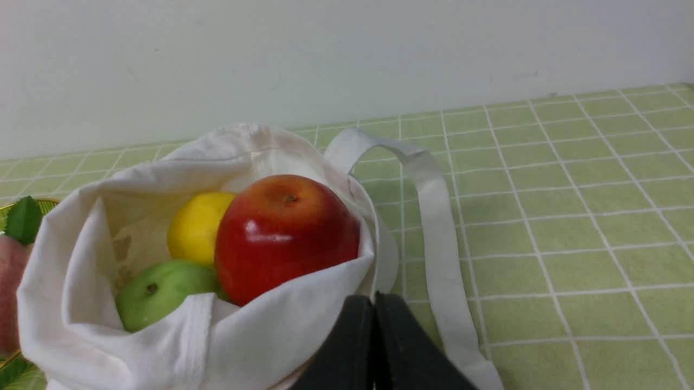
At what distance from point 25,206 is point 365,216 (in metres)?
0.272

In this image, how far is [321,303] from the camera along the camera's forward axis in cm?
24.1

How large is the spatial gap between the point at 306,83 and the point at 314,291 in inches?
14.63

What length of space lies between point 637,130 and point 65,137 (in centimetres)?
65.3

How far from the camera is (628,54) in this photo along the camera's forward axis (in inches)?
21.00

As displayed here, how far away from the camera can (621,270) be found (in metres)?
0.339

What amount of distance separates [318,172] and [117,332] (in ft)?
0.498

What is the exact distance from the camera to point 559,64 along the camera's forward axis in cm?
54.3

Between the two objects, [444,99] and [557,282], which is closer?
[557,282]

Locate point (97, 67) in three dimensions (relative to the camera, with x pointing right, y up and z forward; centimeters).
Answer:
(-28.3, 15.0, 55.9)

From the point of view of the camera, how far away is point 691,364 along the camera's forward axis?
12.0 cm

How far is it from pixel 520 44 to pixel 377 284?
0.376 m

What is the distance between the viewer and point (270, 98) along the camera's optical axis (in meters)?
0.578

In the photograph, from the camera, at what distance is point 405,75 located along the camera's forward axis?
554 millimetres

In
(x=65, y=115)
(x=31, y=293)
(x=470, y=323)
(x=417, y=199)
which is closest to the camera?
(x=31, y=293)

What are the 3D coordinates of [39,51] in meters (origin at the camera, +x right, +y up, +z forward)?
(-0.342, 0.165, 0.548)

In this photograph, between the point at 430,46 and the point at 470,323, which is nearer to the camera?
the point at 470,323

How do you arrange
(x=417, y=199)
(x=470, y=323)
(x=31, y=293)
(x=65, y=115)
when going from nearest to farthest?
(x=31, y=293) < (x=470, y=323) < (x=417, y=199) < (x=65, y=115)

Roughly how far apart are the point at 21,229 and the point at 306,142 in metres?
0.225

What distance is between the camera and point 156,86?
572 mm

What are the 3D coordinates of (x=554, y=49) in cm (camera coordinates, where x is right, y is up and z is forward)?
(22.4, 16.2, 53.3)

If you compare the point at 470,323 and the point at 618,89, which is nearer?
the point at 470,323

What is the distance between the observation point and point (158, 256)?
321mm
